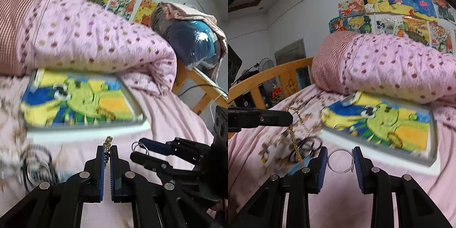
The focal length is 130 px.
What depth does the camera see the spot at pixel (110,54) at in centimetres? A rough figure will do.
40 cm.
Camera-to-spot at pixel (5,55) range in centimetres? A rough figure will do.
26 cm.
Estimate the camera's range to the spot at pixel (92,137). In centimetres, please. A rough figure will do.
31 cm.
